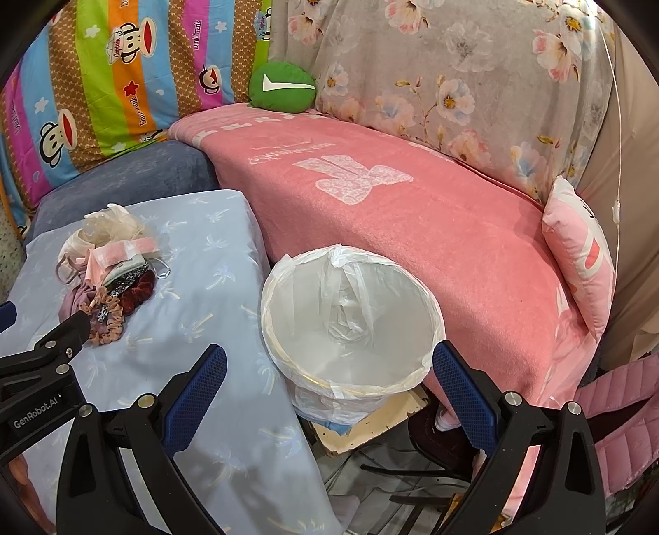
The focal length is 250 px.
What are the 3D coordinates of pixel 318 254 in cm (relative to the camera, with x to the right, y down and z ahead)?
(-2.0, -3.4, 39.5)

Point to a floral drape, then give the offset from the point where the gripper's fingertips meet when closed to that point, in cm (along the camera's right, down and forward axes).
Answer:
(453, 74), offset (42.7, -74.5, 47.2)

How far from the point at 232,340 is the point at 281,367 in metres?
0.073

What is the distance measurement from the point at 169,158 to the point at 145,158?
5.42 inches

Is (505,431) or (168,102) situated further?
(168,102)

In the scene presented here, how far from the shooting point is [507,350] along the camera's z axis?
306 millimetres

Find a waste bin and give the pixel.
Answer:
(355,382)

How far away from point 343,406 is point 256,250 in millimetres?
285

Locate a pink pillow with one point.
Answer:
(581, 254)

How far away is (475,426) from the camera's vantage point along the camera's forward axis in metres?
0.067

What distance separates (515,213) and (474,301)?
0.448m

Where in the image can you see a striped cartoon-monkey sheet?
(103,82)

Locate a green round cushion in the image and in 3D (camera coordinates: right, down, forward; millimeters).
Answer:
[285, 87], at (-227, -930, 989)

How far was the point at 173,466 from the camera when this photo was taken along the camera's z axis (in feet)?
0.134

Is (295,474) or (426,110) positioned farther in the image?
(426,110)

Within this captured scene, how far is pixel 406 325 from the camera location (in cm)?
41.0

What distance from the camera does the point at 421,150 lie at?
820 millimetres

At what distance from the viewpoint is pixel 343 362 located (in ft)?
1.742

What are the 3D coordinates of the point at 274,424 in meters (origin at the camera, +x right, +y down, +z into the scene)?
(-0.058, 0.151, 0.225)

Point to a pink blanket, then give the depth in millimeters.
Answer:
(411, 214), 479 millimeters

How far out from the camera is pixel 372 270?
424mm

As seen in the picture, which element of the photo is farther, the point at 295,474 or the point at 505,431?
the point at 295,474

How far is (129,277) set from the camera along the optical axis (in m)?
0.279
